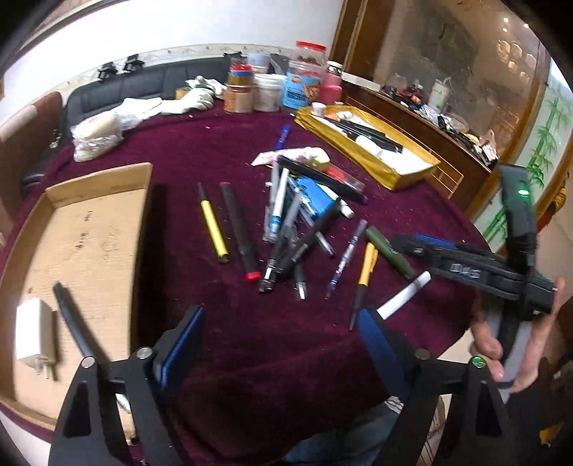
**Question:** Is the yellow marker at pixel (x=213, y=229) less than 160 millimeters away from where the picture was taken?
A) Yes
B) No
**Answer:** B

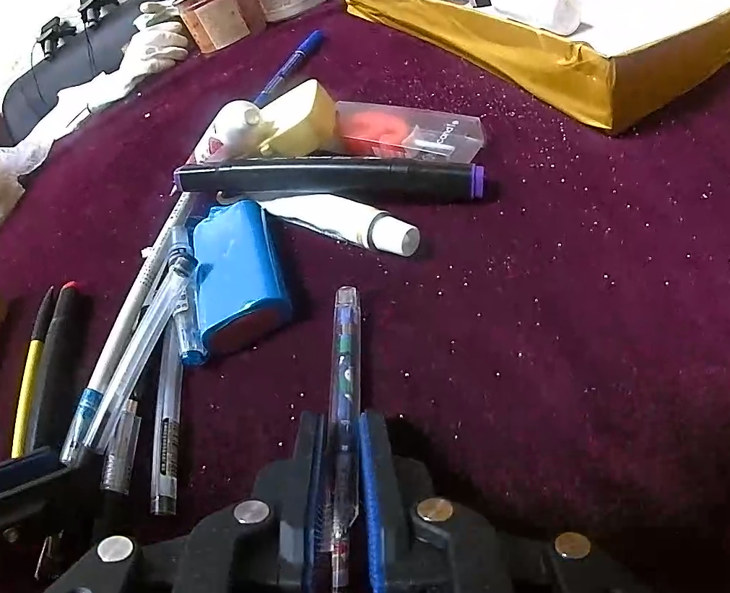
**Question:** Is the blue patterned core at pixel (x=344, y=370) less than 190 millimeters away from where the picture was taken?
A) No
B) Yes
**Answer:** B

